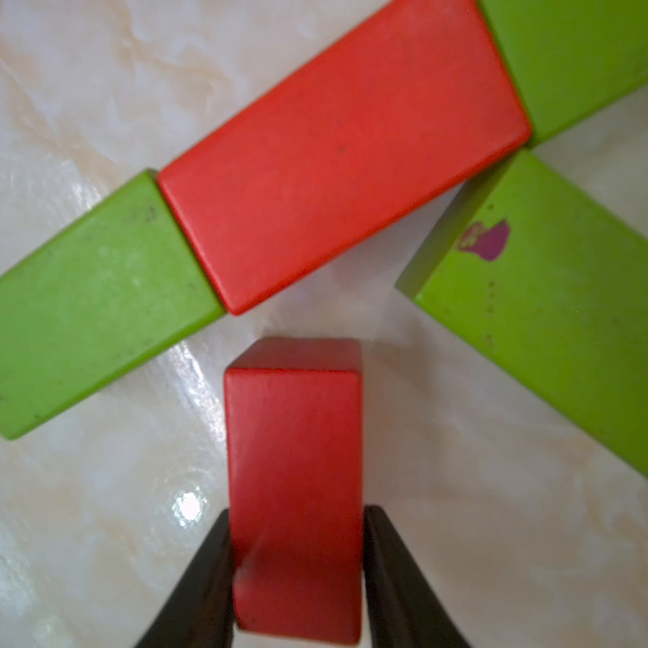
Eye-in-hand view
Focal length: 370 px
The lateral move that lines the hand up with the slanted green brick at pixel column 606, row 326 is 0.053 m to the right.
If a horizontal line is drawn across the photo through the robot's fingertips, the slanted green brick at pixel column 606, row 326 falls above it.
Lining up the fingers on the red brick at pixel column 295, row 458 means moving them 0.001 m to the left and 0.030 m up.
